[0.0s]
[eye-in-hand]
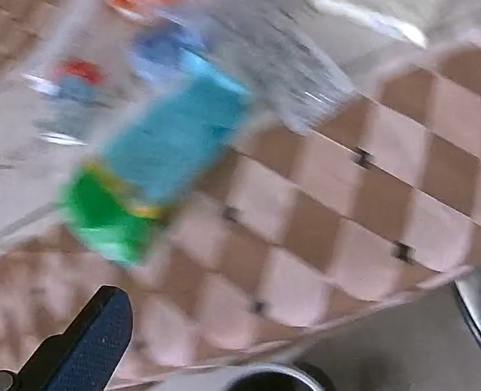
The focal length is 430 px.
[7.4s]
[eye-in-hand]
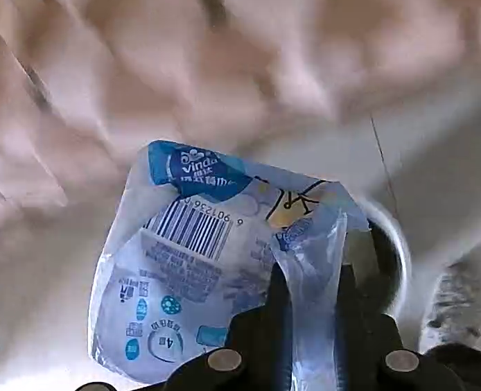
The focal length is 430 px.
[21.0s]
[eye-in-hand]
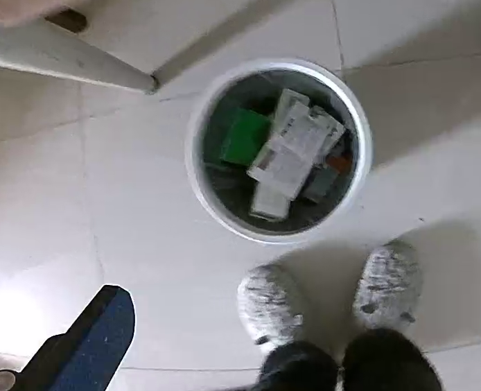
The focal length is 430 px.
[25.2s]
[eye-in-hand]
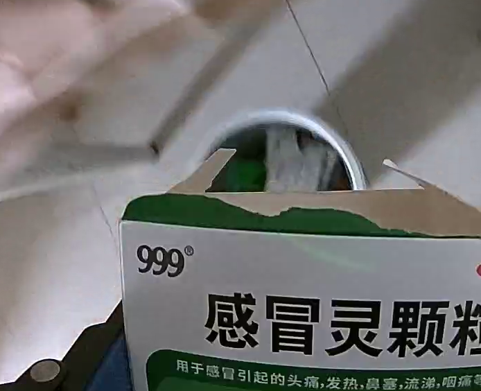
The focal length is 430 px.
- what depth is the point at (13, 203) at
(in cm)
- 109.4 centimeters
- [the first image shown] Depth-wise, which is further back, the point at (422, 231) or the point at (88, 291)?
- the point at (88, 291)
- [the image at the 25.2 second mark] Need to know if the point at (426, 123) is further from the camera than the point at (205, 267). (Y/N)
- Y
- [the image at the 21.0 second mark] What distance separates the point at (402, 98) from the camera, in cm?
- 75.4 centimeters
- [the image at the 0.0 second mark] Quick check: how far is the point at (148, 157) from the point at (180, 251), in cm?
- 8.9 centimeters
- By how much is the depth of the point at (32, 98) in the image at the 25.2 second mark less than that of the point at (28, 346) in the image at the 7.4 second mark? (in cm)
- 105.1 centimeters
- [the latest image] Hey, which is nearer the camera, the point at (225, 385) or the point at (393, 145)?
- the point at (225, 385)
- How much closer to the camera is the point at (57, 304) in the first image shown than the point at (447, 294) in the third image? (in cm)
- 35.4 centimeters
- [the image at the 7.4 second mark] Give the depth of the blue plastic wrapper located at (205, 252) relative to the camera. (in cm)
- 11.7 centimeters
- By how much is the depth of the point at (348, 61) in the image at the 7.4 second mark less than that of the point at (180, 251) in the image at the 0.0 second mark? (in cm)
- 15.5 centimeters
